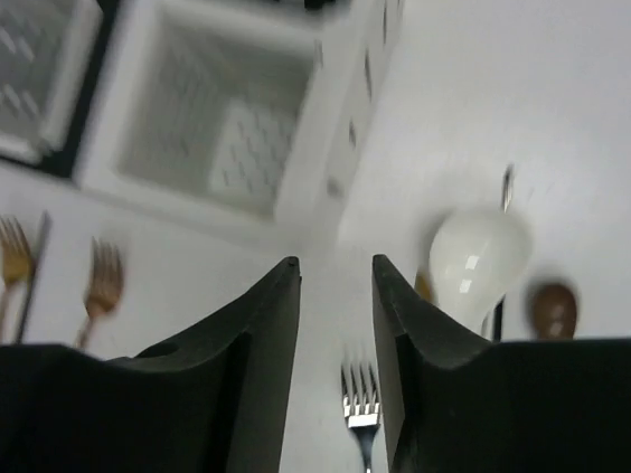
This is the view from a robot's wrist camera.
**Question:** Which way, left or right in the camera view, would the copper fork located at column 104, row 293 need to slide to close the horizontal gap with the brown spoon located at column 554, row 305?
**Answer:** right

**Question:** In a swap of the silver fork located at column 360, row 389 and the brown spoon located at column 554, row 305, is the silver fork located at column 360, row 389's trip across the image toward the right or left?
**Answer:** right

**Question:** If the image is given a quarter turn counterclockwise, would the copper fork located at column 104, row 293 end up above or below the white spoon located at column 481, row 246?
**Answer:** below

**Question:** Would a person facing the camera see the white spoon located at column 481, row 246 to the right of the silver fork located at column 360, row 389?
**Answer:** no

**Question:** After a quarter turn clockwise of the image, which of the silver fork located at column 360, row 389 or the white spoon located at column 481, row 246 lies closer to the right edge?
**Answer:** the white spoon

